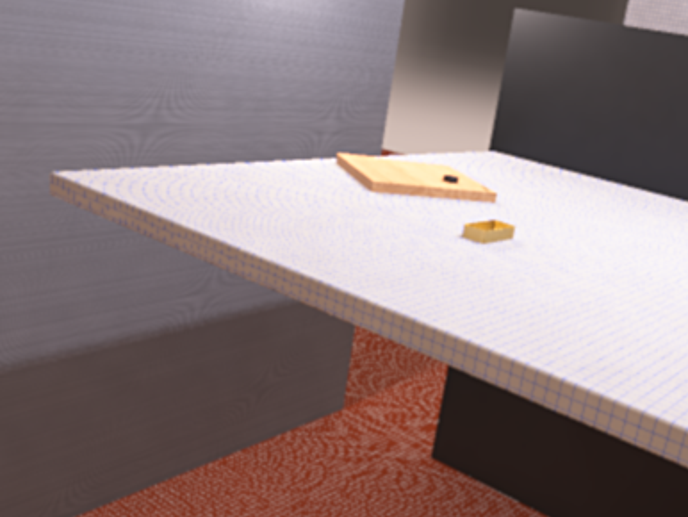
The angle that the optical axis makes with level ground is 16°.
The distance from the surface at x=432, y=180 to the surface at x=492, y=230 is 0.298 meters.
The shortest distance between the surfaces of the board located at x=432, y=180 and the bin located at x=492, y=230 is 0.189 meters.
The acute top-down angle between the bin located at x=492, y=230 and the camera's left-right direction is 47°.
